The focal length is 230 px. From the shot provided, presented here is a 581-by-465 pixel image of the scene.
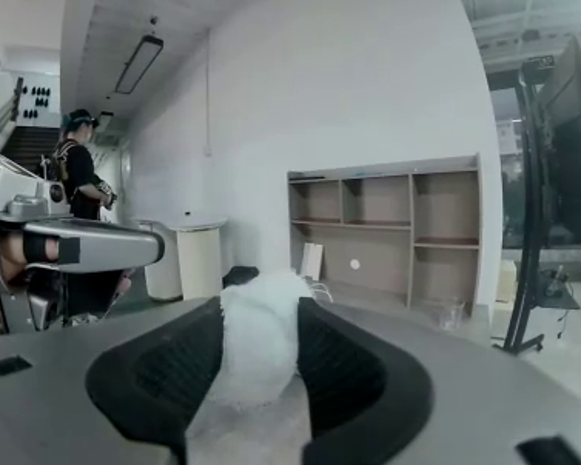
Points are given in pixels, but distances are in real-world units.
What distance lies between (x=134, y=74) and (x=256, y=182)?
72.72 inches

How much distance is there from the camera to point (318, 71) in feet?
3.657

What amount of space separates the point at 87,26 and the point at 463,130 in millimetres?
2743

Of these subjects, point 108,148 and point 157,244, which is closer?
point 157,244

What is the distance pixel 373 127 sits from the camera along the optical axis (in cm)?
101.3

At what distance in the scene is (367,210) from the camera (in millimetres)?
1125

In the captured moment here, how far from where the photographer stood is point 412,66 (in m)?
0.825

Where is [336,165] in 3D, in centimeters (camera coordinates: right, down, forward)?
(24.8, -34.7, 117.8)

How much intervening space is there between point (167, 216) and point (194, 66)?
1786 mm

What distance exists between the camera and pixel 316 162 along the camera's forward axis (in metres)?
1.252

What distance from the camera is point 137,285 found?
213.0cm

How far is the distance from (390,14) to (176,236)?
1906 mm

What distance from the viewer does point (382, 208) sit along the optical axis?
107.5 centimetres

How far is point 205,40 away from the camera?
1725mm

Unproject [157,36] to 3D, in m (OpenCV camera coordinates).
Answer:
(-1.349, -1.954, 1.601)

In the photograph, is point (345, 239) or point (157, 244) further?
point (345, 239)

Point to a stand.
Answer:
[532,219]
